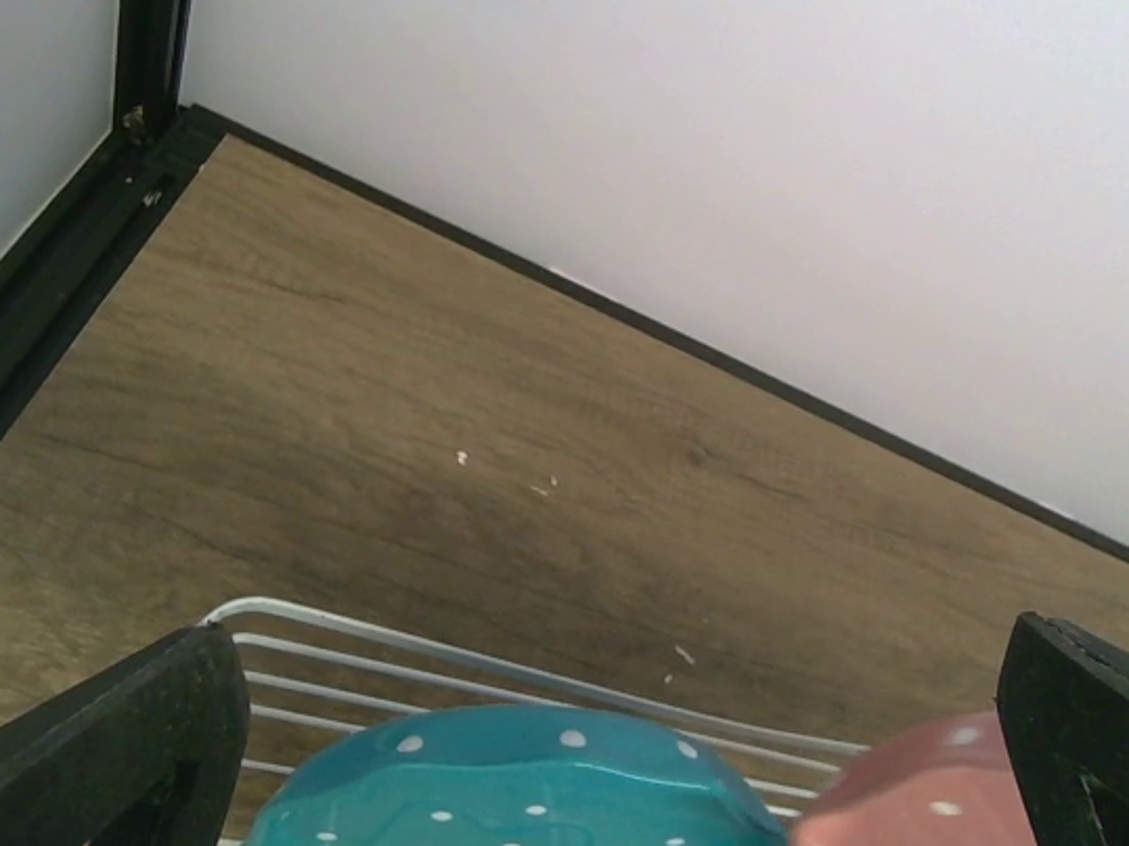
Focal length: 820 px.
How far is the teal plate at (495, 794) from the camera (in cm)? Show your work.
Physical size: about 14.6 cm
Edges: (285, 785), (748, 785)
Apparent size = 748 - 285 = 463 px
Depth = focal length * physical size / apparent size = 820 * 14.6 / 463 = 25.9 cm
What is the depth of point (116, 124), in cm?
54.7
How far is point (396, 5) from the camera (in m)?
0.487
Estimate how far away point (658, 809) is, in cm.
24.3
